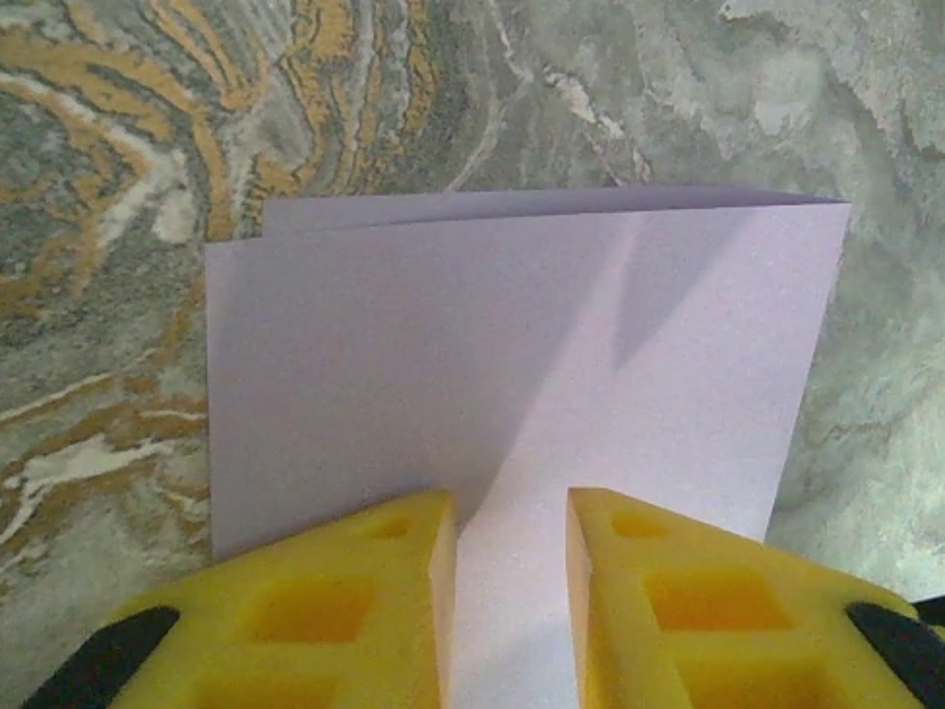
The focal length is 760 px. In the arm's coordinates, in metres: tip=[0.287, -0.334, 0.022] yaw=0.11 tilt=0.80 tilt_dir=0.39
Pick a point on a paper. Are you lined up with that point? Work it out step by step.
Paper: pixel (506, 349)
Where the gripper would land if lowered straight down: (472, 510)
Error right in the picture ≈ 0.005 m
Error up in the picture ≈ 0.021 m
Picture right, in the arm's axes = (cos(yaw), sin(yaw)) = (cos(0.11), sin(0.11)) = (0.994, 0.110)
Picture up, in the arm's axes = (-sin(yaw), cos(yaw)) = (-0.110, 0.994)
Move = error right * picture right + error up * picture up = 0.005 * (0.994, 0.110) + 0.021 * (-0.110, 0.994) = (0.003, 0.021) m
Target = tip + move = (0.287, -0.334) + (0.003, 0.021) = (0.290, -0.313) m
Length of the move = sqrt(0.003^2 + 0.021^2) = 0.021 m
Lined up (within 0.02 m)? 0.021 >= 0.02, so no
